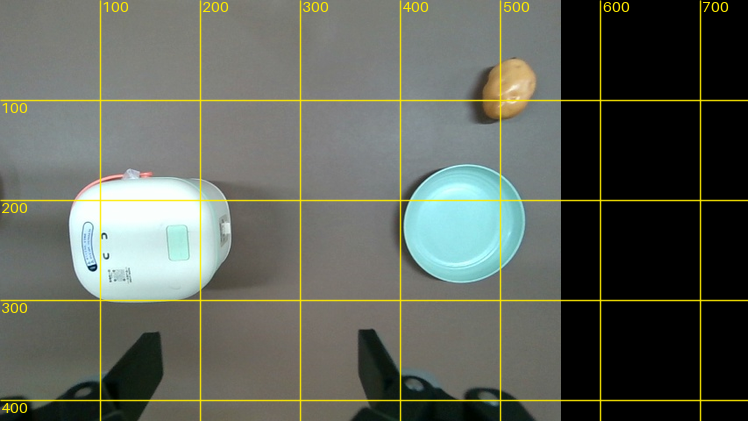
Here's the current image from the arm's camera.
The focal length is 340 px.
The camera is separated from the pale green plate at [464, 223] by 573 millimetres.
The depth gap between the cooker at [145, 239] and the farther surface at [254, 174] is 174 millimetres.
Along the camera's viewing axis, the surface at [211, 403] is 639 millimetres out.
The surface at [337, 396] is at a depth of 626 millimetres.
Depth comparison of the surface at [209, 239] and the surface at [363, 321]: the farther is the surface at [363, 321].
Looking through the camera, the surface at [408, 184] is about 580 millimetres away.
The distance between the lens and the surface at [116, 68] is 581 millimetres.
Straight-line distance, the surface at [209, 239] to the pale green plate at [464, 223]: 426 millimetres.
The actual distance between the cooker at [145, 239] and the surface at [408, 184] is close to 426 millimetres.
